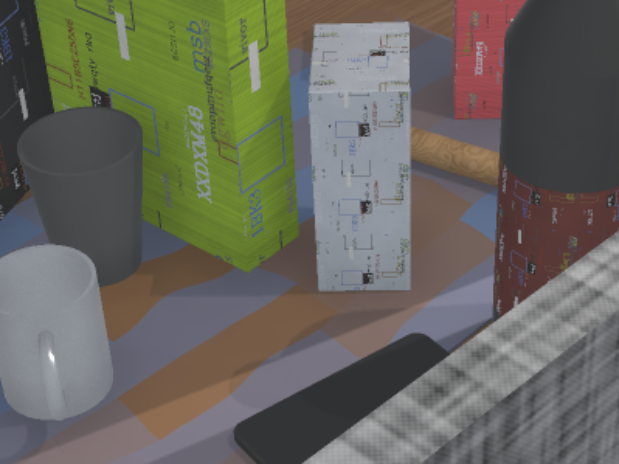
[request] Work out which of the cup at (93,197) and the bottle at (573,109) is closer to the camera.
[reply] the bottle
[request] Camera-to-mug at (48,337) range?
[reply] 36 inches
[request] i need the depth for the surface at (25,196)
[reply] 46 inches
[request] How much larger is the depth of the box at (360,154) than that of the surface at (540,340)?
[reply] 24 inches
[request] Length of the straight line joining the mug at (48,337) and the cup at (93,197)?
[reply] 5 inches
